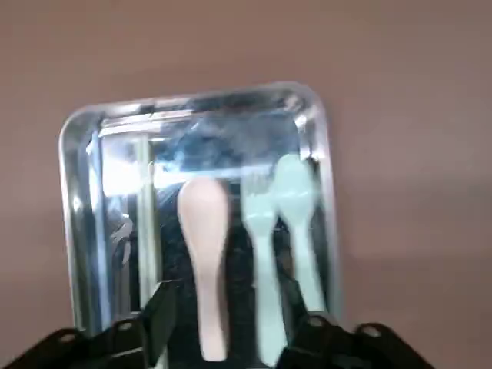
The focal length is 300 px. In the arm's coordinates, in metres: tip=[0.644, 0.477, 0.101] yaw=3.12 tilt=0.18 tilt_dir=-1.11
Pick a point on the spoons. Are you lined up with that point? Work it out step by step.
Spoons: pixel (204, 231)
Where the gripper would land: (245, 257)
Gap right in the image ~ -0.030 m
Gap up in the image ~ 0.022 m
Image right, in the arm's axes = (cos(yaw), sin(yaw)) = (cos(3.12), sin(3.12)) = (-1.000, 0.022)
Image up, in the arm's axes = (-sin(yaw), cos(yaw)) = (-0.022, -1.000)
Move = gap right * image right + gap up * image up = -0.030 * (-1.000, 0.022) + 0.022 * (-0.022, -1.000) = (0.030, -0.023) m
Goal = tip + move = (0.644, 0.477) + (0.030, -0.023) = (0.674, 0.454) m
Distance to move = sqrt(0.030**2 + (-0.023)**2) = 0.038 m
Lined up (within 0.02 m)? 0.038 >= 0.02, so no
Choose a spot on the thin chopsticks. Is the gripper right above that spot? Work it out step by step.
Thin chopsticks: pixel (144, 223)
Where the gripper would land: (245, 257)
Gap right in the image ~ -0.085 m
Gap up in the image ~ 0.027 m
Image right, in the arm's axes = (cos(yaw), sin(yaw)) = (cos(3.12), sin(3.12)) = (-1.000, 0.022)
Image up, in the arm's axes = (-sin(yaw), cos(yaw)) = (-0.022, -1.000)
Move = gap right * image right + gap up * image up = -0.085 * (-1.000, 0.022) + 0.027 * (-0.022, -1.000) = (0.084, -0.029) m
Goal = tip + move = (0.644, 0.477) + (0.084, -0.029) = (0.728, 0.448) m
Distance to move = sqrt(0.084**2 + (-0.029)**2) = 0.089 m
Lined up (within 0.02 m)? 0.089 >= 0.02, so no
